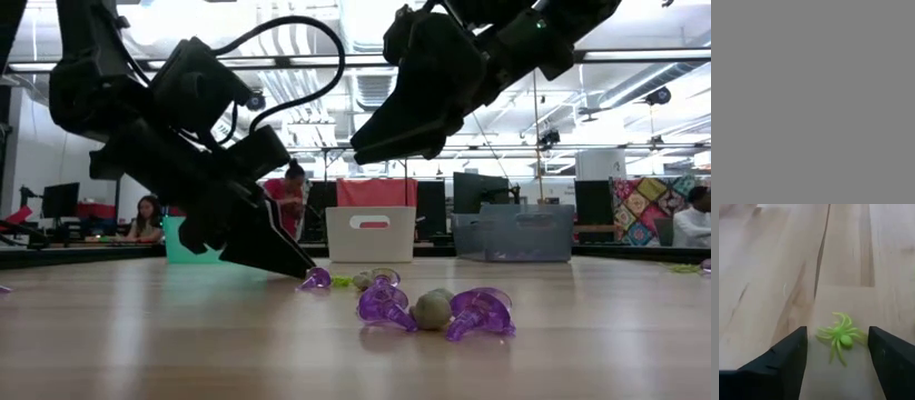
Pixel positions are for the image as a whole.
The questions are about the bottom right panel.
[INFO] the yellow-green spider decoration @ (839, 336) camera distance: 4.4 inches
